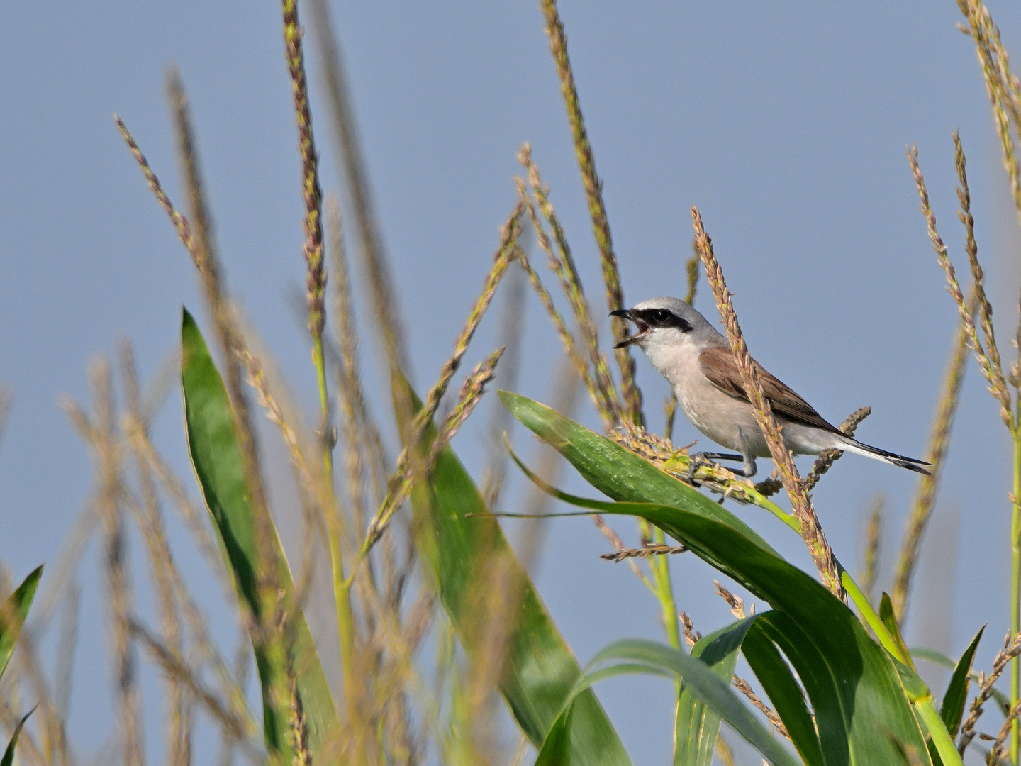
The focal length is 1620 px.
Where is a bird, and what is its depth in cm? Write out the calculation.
Pixel: (727, 396)
Edges: (610, 313), (929, 472)
Span in the image = sqrt((929 - 610)^2 + (472 - 313)^2) = 356 px
True span ≈ 17.0 cm
Distance = focal length * true span / span in the image = 1620 * 17.0 / 356 = 77.4 cm
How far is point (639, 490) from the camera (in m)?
0.46
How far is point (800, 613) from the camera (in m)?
0.43
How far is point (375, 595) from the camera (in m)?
0.38
